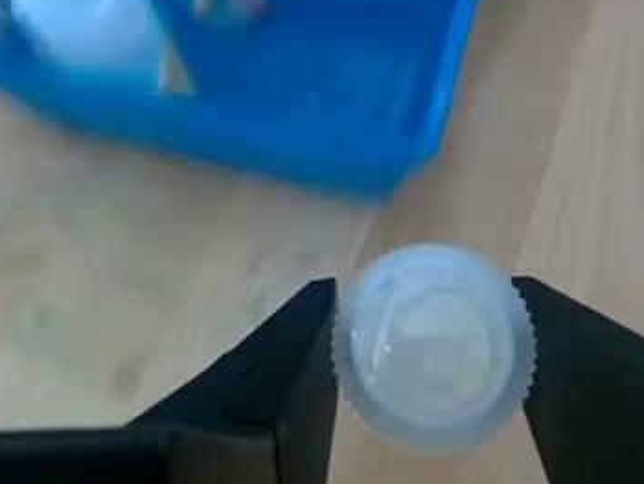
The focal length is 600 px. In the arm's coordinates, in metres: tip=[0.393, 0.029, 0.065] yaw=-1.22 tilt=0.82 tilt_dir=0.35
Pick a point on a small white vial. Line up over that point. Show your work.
Small white vial: pixel (433, 348)
Spot straight below the gripper: (424, 297)
Gap right in the image ~ -0.001 m
Gap up in the image ~ -0.014 m
Image right, in the arm's axes = (cos(yaw), sin(yaw)) = (cos(-1.22), sin(-1.22)) = (0.344, -0.939)
Image up, in the arm's axes = (-sin(yaw), cos(yaw)) = (0.939, 0.344)
Move = gap right * image right + gap up * image up = -0.001 * (0.344, -0.939) + (-0.014) * (0.939, 0.344) = (-0.013, -0.004) m
New position = tip + move = (0.393, 0.029) + (-0.013, -0.004) = (0.380, 0.025) m
Distance to move = sqrt((-0.013)**2 + (-0.004)**2) = 0.014 m
Lined up to begin with (within 0.02 m)? 0.014 < 0.02, so yes
